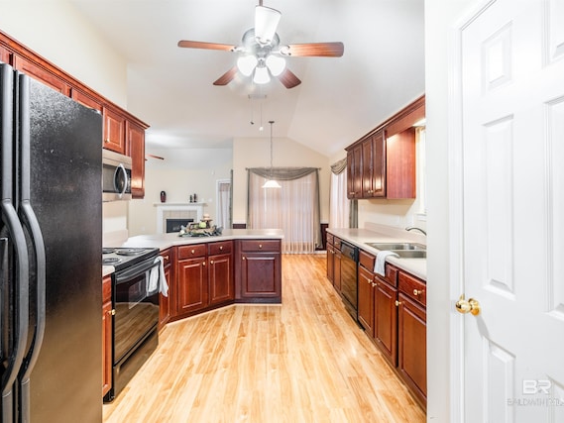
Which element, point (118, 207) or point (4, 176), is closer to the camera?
point (4, 176)

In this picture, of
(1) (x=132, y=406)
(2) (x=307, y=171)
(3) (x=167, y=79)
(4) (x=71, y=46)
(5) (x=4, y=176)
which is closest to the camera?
(5) (x=4, y=176)

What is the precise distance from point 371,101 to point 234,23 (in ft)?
6.07

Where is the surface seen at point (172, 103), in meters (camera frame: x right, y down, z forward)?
(-1.80, -1.77, 4.58)

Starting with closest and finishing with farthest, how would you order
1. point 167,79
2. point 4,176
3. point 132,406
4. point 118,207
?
point 4,176 < point 132,406 < point 118,207 < point 167,79

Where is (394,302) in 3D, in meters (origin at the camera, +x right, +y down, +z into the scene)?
(0.82, 0.67, 2.12)

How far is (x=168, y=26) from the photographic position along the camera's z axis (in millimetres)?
2672

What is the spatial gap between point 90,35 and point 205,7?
1.12 metres

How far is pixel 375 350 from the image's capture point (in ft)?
8.35

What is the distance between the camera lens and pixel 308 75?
12.5ft

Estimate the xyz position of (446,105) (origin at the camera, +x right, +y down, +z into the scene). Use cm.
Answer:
(72, -46, 127)

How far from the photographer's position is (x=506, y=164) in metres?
0.98

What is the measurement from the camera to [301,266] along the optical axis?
19.4ft

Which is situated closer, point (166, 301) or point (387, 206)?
point (166, 301)

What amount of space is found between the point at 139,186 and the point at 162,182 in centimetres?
637

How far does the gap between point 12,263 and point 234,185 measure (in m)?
6.62

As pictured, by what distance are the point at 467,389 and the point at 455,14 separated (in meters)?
1.54

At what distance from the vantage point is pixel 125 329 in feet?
6.35

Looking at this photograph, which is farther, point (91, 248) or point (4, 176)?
point (91, 248)

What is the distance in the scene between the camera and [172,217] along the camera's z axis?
886 cm

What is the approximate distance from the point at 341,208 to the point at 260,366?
4732mm

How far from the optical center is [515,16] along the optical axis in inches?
36.7

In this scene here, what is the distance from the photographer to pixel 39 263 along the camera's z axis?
0.77 m
